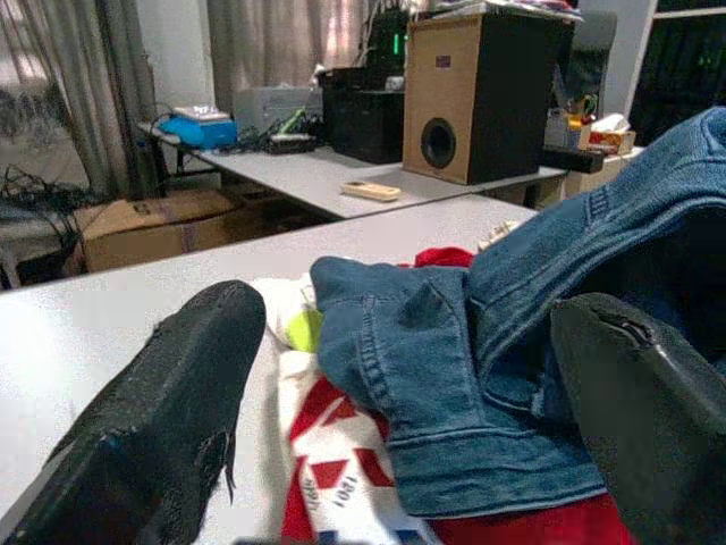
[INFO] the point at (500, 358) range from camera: 9 inches
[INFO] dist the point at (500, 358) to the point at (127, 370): 7 inches
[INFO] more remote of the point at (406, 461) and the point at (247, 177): the point at (247, 177)
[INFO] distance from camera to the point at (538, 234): 9 inches
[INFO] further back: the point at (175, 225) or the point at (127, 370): the point at (175, 225)
